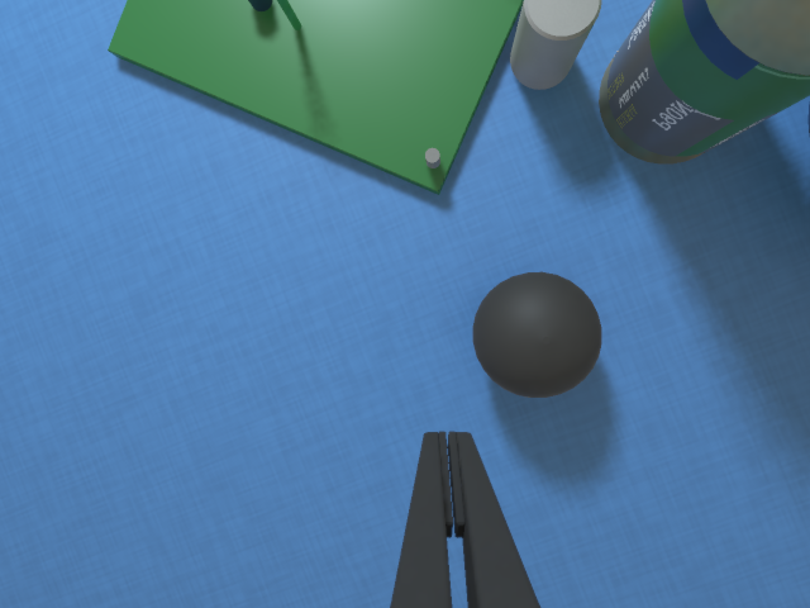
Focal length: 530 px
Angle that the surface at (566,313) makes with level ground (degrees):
29
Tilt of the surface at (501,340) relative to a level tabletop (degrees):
37
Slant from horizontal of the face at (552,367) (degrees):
25
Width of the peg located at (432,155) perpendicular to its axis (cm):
0.7
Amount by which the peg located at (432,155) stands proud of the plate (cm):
1.2
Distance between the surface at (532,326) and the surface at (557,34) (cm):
11.6
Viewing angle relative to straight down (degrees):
5
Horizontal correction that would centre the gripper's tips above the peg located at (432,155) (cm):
10.0
